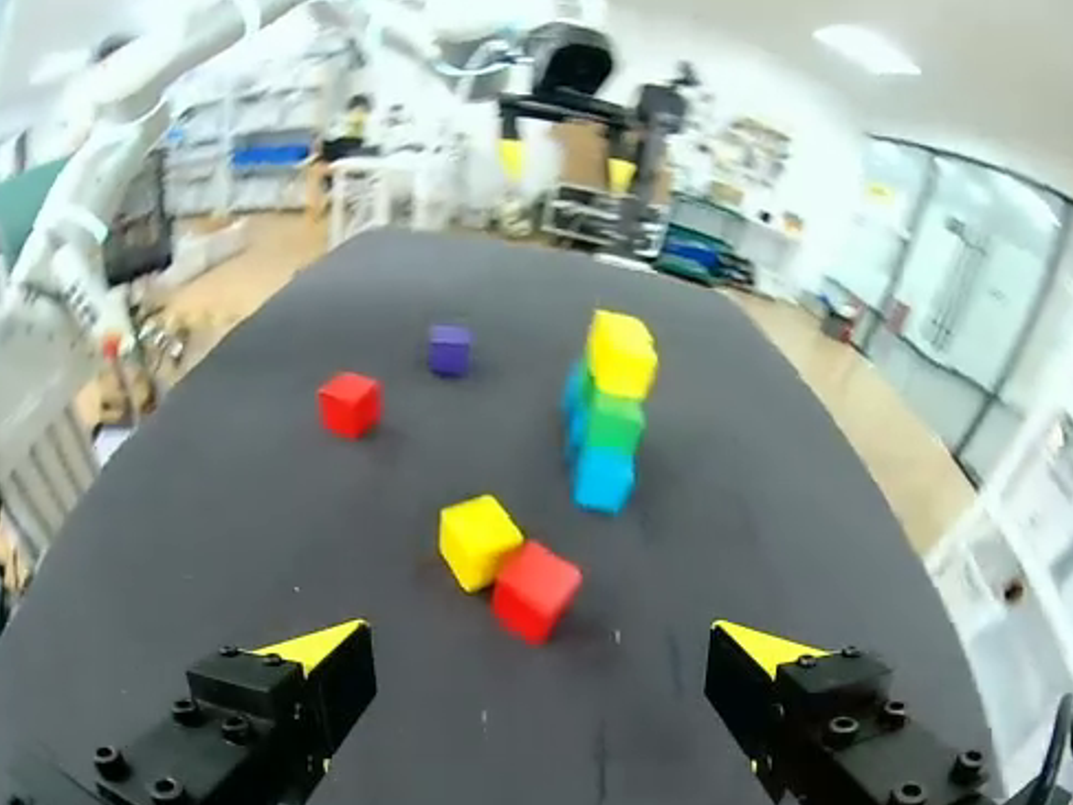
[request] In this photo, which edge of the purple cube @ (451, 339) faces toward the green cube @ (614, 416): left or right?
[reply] Right.
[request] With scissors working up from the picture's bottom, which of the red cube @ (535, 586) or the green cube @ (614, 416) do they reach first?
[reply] The red cube.
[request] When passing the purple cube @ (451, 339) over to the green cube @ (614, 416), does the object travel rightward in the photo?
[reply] Yes.
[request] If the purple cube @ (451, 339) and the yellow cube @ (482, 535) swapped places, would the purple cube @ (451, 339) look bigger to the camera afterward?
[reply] Yes.
